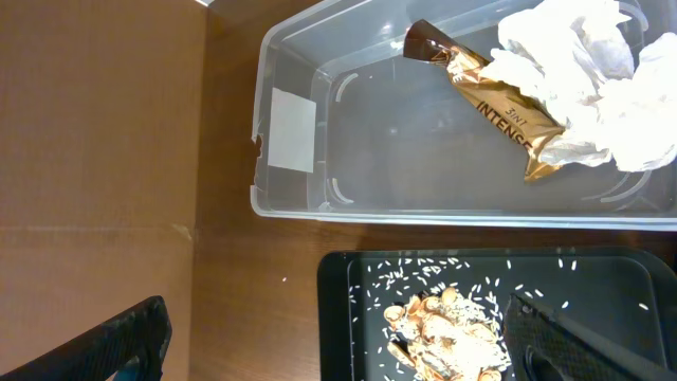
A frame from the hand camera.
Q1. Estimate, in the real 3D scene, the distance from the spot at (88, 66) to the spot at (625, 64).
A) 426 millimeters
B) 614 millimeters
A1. B

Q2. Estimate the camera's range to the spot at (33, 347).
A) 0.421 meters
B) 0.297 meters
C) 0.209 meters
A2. A

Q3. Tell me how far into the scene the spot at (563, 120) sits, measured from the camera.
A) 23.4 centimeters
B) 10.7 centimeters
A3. A

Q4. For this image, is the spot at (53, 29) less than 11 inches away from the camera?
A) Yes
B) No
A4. B

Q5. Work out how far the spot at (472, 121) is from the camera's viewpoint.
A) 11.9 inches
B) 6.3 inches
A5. A

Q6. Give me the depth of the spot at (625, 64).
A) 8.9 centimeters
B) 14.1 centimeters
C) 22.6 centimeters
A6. C

